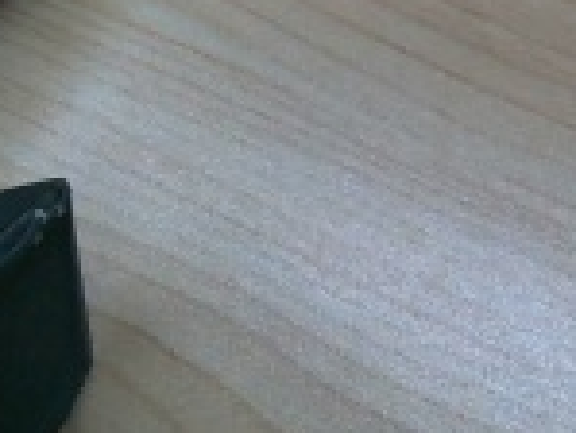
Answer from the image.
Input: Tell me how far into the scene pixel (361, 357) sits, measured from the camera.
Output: 0.099 meters or so.
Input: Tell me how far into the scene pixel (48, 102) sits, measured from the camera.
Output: 0.119 meters or so.
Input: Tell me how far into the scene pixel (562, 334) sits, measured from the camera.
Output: 0.096 meters or so.
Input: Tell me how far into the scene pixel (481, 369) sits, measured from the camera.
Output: 0.096 meters or so.
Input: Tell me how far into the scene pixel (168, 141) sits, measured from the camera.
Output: 0.114 meters or so.
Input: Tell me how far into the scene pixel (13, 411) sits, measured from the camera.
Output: 0.076 meters or so.
